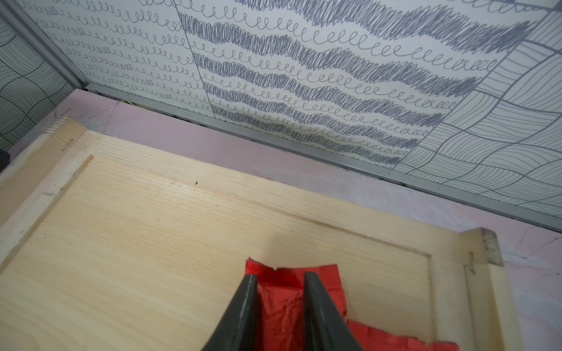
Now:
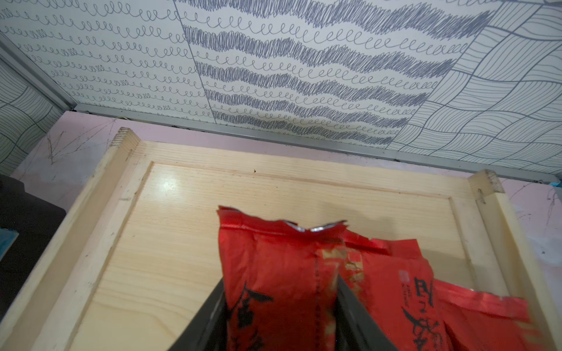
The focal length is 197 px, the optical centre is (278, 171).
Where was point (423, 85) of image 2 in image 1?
[439, 104]
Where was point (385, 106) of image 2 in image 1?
[393, 122]
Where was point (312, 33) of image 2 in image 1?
[312, 32]
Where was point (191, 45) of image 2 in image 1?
[188, 34]
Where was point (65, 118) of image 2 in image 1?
[73, 96]
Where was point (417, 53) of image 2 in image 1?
[432, 66]
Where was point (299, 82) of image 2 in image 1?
[298, 85]
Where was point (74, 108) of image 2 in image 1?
[85, 87]
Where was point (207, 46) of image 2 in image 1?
[203, 36]
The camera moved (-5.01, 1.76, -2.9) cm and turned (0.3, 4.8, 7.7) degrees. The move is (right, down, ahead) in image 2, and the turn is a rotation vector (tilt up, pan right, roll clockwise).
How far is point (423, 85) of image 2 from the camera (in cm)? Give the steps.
Match in image 1: (439, 104)
Lens distortion: small
Without the rotation = (439, 104) rotated by (-0.3, -4.8, -7.7) degrees = (404, 90)
Disparity in x = 404 − 423 = -19 px
Pixels from centre = 404 − 278 = 126 px
Depth = (focal length × move right − pixels from centre × move ahead) / disparity = (197 × (-5.01) − 126 × (-2.9)) / (-19) = (-986.97 − (-365.4)) / (-19) = -621.57 / (-19) = 32.7 cm
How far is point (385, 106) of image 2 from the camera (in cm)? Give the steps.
Match in image 1: (393, 122)
Lens distortion: small
Without the rotation = (393, 122) rotated by (-0.3, -4.8, -7.7) degrees = (365, 112)
Disparity in x = 365 − 385 = -20 px
Pixels from centre = 365 − 278 = 87 px
Depth = (focal length × move right − pixels from centre × move ahead) / disparity = (197 × (-5.01) − 87 × (-2.9)) / (-20) = (-986.97 − (-252.3)) / (-20) = -734.67 / (-20) = 36.7 cm
